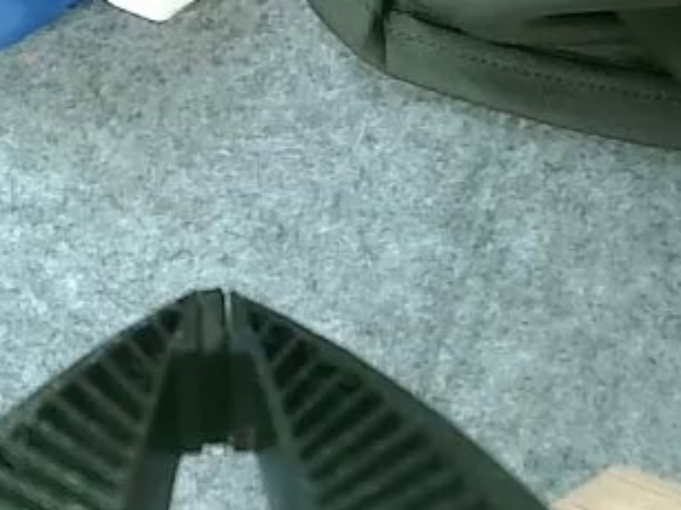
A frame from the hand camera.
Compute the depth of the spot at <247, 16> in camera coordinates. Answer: about 25.3 centimeters
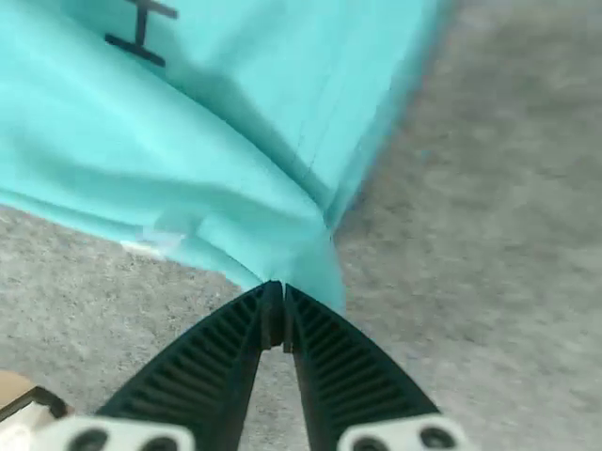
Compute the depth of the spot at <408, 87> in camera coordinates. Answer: about 12.5 centimeters
